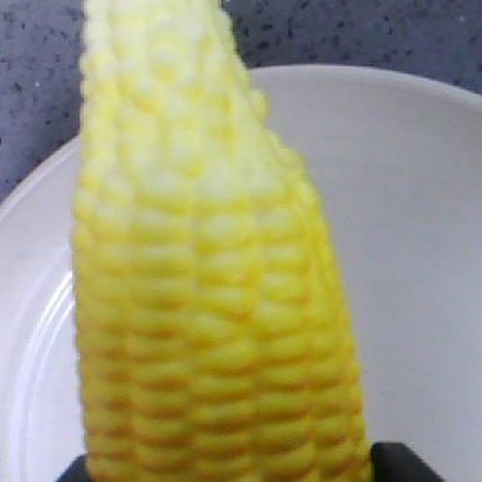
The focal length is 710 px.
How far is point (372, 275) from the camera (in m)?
0.164
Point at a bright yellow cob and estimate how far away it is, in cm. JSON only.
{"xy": [219, 375], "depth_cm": 9.5}
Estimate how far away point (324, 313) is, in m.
0.096
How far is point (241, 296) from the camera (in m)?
0.094
